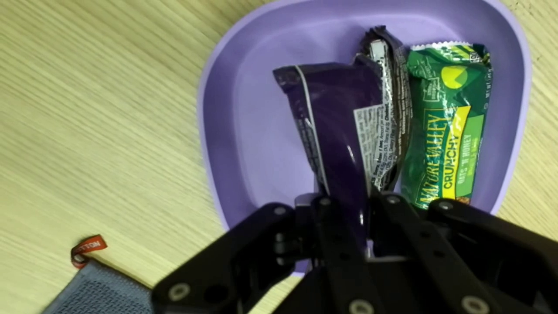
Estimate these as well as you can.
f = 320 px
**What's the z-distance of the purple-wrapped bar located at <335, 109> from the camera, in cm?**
12.5 centimetres.

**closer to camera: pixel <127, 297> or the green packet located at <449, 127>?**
The green packet located at <449, 127>.

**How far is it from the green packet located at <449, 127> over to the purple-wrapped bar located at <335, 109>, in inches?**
3.6 inches.

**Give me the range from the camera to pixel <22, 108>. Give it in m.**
0.203 metres.

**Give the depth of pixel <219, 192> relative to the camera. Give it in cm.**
20.0 centimetres.

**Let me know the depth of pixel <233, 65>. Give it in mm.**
192 millimetres.

